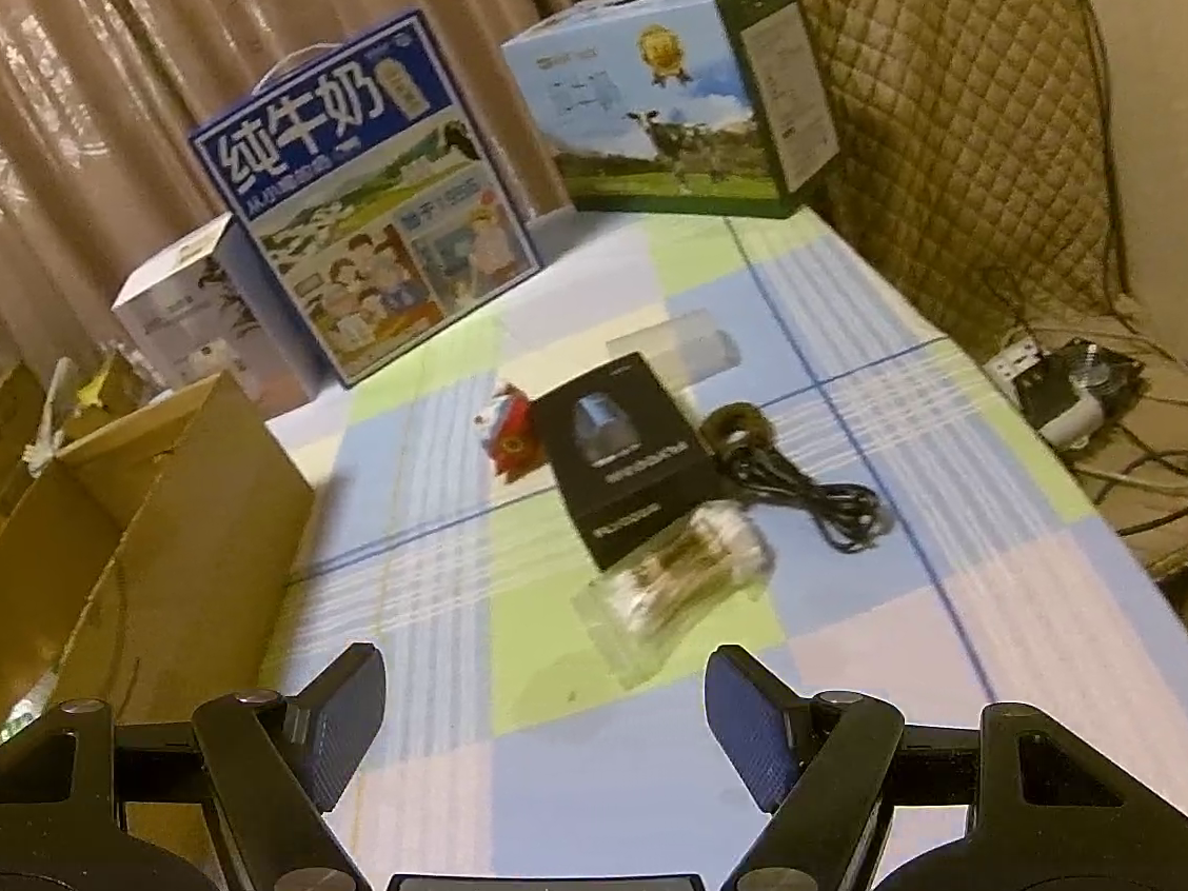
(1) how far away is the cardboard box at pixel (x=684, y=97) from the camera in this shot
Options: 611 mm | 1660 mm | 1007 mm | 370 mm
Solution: 611 mm
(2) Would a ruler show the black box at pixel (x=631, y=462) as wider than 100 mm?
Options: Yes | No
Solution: No
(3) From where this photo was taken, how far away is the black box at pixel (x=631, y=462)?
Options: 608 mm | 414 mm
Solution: 414 mm
